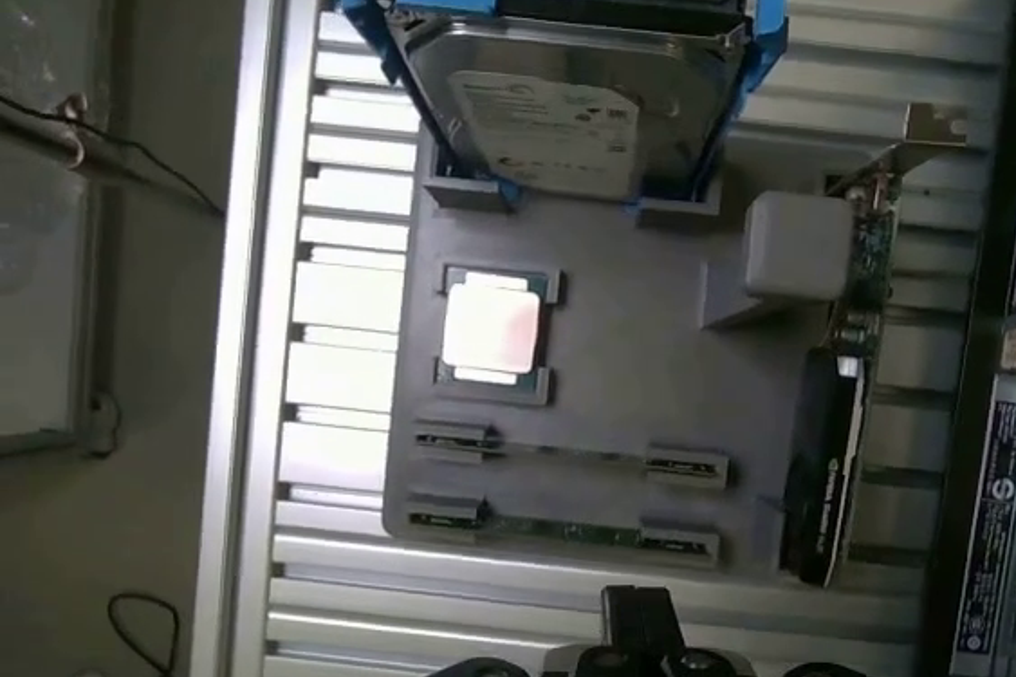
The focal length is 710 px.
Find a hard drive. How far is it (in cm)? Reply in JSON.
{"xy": [553, 105], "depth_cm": 23.1}
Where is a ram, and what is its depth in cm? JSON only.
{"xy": [560, 529], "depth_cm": 34.5}
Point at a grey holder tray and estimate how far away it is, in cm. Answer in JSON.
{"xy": [598, 394], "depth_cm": 33.9}
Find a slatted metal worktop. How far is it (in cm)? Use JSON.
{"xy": [343, 582], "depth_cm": 36.0}
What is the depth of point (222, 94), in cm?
118.5
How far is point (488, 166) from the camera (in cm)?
30.0
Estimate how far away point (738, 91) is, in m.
0.209
